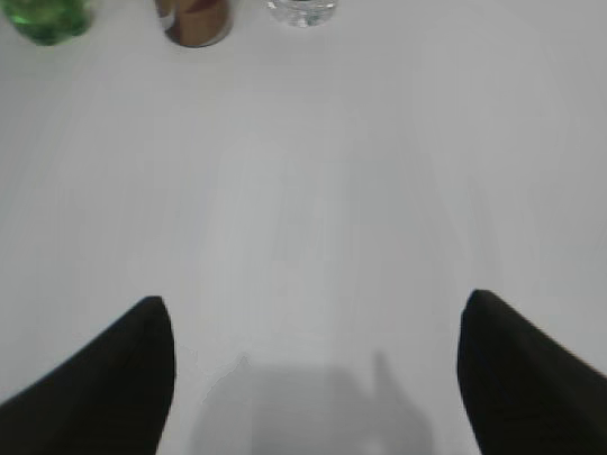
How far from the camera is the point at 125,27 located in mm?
387

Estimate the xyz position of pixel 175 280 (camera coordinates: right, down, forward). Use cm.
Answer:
(-6.1, 2.5, 26.8)

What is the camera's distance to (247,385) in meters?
0.236

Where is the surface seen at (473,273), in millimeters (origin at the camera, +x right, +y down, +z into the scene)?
(81, 22, 261)

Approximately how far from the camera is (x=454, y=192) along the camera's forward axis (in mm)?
290

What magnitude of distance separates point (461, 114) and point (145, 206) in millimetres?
187

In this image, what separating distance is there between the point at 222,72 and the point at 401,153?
0.131 m

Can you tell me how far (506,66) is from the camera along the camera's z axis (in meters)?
0.345

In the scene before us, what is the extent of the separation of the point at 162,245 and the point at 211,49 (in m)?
0.155

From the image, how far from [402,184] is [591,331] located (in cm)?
11.5

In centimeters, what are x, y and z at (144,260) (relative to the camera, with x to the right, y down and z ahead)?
(-7.8, 1.6, 27.6)

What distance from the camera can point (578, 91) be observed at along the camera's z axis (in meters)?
0.329

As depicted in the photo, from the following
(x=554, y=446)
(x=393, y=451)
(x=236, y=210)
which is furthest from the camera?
(x=236, y=210)

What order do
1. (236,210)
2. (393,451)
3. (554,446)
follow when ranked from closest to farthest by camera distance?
(554,446), (393,451), (236,210)

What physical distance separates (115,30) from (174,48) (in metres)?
0.048

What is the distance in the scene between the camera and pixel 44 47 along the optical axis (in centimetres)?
37.7

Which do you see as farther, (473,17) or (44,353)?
(473,17)

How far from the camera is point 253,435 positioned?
0.225 metres

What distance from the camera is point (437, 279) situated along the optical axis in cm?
26.0

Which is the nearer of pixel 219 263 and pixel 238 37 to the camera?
pixel 219 263

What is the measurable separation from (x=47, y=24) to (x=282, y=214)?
0.682ft

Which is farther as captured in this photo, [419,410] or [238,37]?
[238,37]

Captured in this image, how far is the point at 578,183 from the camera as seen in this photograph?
0.947 feet
